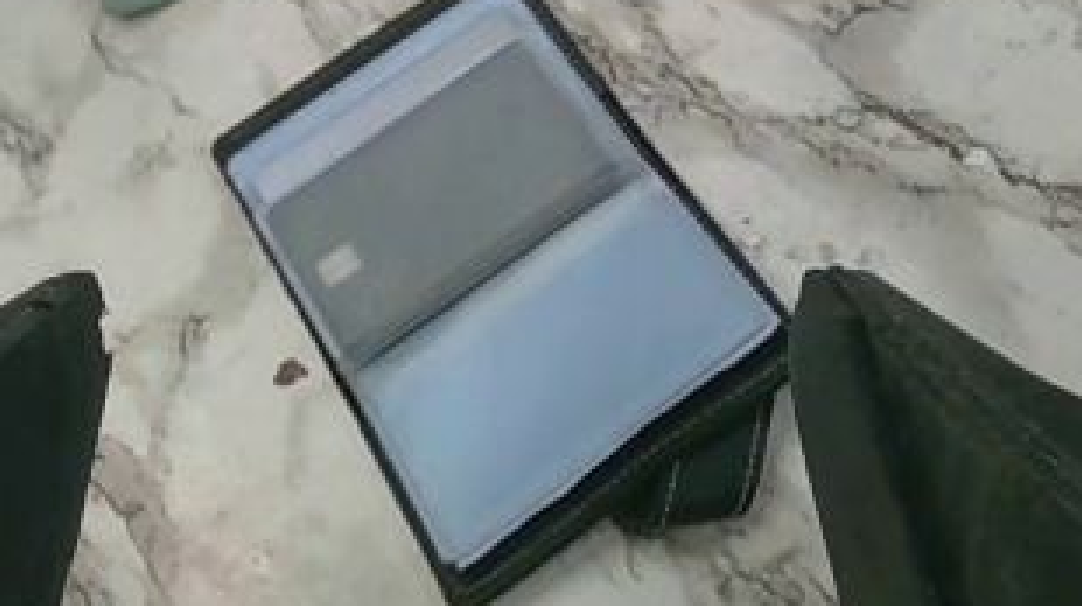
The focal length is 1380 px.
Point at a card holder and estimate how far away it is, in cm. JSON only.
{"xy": [555, 345], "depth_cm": 33.7}
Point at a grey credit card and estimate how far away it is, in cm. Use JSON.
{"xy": [491, 162], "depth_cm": 36.7}
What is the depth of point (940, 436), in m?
0.108
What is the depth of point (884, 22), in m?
0.369
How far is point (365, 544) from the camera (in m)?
0.341
